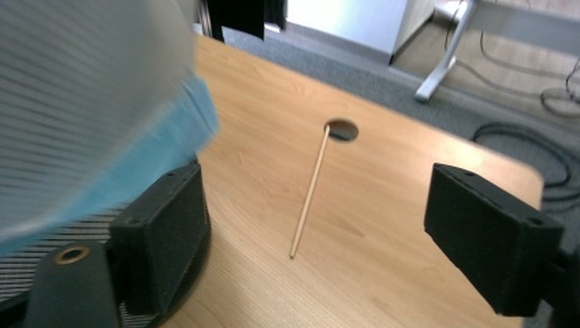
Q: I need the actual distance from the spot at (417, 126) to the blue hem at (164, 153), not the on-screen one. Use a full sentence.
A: The estimated distance from the blue hem at (164, 153) to the spot at (417, 126) is 40.2cm.
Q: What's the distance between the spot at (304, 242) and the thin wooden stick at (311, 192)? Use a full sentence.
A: The distance from the spot at (304, 242) to the thin wooden stick at (311, 192) is 6.5cm.
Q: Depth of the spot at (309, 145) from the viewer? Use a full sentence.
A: In camera coordinates, the spot at (309, 145) has a depth of 40.6cm.
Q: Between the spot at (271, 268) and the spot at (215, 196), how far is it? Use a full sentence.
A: The actual distance between the spot at (215, 196) and the spot at (271, 268) is close to 10.9cm.
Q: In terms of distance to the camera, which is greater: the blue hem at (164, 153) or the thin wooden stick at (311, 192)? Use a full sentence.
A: When the blue hem at (164, 153) and the thin wooden stick at (311, 192) are compared by camera distance, the farther is the thin wooden stick.
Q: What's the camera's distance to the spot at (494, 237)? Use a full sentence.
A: The estimated depth of the spot at (494, 237) from the camera is 7.0cm.
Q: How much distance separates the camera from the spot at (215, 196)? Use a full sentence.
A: The spot at (215, 196) has a depth from the camera of 34.4cm.
